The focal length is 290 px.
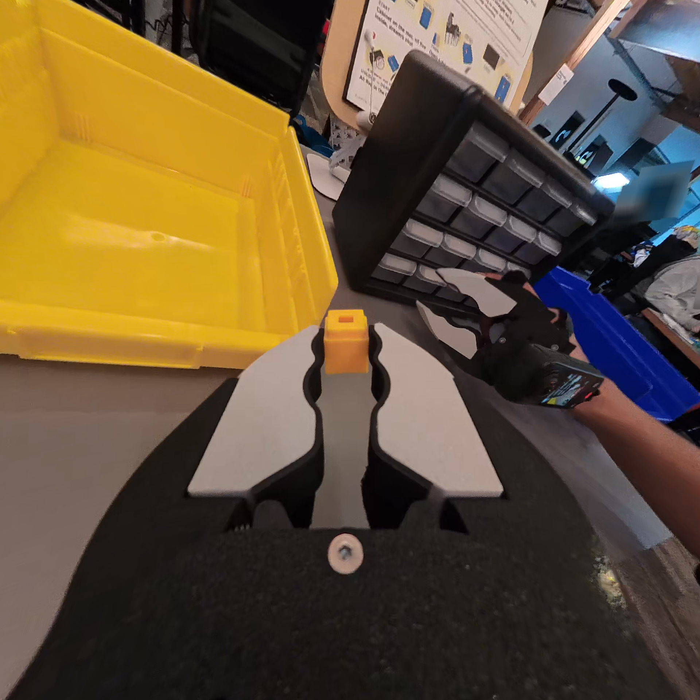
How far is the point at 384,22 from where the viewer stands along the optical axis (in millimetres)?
374

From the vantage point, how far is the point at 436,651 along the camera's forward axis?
0.129 ft

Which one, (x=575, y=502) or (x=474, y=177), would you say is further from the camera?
(x=474, y=177)

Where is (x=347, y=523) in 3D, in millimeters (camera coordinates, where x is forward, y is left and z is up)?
(197, 2, -116)

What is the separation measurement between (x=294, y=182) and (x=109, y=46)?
0.640 ft

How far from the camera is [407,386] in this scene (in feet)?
0.297

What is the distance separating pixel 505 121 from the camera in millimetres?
243

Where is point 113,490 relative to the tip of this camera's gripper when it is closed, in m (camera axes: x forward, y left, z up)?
(0.009, 0.121, -0.083)

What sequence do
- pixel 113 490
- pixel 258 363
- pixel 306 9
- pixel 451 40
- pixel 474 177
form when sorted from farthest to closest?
pixel 306 9
pixel 451 40
pixel 474 177
pixel 113 490
pixel 258 363

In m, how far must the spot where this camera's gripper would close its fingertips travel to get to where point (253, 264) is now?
0.207

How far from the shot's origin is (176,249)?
0.880ft

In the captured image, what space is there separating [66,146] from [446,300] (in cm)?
45.7

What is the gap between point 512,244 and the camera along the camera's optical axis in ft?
1.220

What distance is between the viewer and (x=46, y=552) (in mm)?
130

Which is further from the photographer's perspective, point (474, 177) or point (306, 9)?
point (306, 9)

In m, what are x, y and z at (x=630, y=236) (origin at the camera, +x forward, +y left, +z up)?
(2.976, -2.843, 1.155)

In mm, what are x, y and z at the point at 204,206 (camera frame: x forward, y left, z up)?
(324, 161, 158)

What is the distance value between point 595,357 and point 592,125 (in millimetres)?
5813

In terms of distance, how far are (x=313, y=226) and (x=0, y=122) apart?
0.224 meters

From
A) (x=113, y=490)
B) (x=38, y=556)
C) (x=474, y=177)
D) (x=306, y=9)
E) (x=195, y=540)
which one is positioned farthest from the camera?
(x=306, y=9)

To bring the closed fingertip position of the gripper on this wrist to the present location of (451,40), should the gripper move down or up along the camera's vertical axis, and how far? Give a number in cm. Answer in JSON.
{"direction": "up", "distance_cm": 42.8}

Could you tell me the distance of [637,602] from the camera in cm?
127.7

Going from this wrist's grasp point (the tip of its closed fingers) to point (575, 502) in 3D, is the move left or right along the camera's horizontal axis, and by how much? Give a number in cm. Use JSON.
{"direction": "right", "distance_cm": 4.8}

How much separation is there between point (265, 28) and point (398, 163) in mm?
1645

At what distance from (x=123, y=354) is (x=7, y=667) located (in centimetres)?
12.6

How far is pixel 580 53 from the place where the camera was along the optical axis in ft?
13.727

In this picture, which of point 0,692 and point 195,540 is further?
point 0,692
